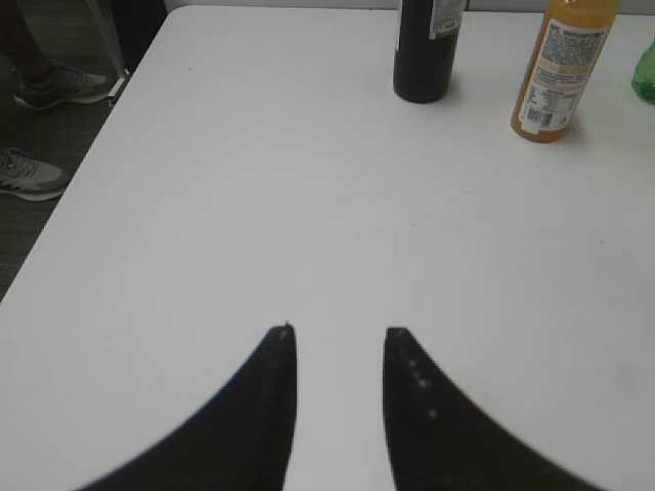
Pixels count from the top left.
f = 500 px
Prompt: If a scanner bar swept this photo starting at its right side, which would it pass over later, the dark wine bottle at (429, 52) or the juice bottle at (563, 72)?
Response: the dark wine bottle

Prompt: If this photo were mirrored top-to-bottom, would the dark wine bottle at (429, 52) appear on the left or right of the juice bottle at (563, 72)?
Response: left

